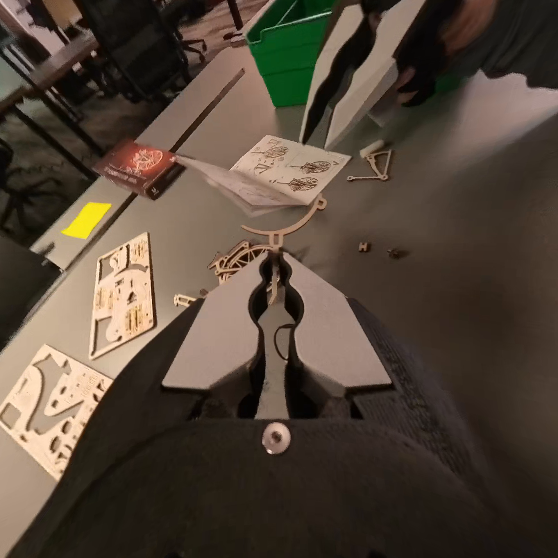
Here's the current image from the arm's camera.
[request] Which is nearer to the camera, would you say: the point at column 168, row 229 or the point at column 515, row 467? Answer in a sentence.
[reply] From the camera's viewpoint, the closer of the point at column 168, row 229 and the point at column 515, row 467 is the point at column 515, row 467.
[request] hey which is further back, the point at column 383, row 180 or the point at column 441, row 280
Answer in a sentence.
[reply] Comparing how far the point at column 383, row 180 and the point at column 441, row 280 are from the camera, the farther is the point at column 383, row 180.
[request] Give me the depth of the point at column 10, row 425. Measure in centimeters. Answer in a sentence.
[reply] From the viewpoint of this photo, the point at column 10, row 425 is 26.8 centimeters away.
[request] How far off is the point at column 257, row 450 from whoever took this picture? Measure in centimeters. Answer in a sentence.
[reply] Along the camera's viewing axis, the point at column 257, row 450 is 4.8 centimeters out.
[request] The point at column 351, row 275 is how far from the camera? Measure in centimeters. Answer in a sentence.
[reply] The z-distance from the camera to the point at column 351, row 275 is 22.3 centimeters.
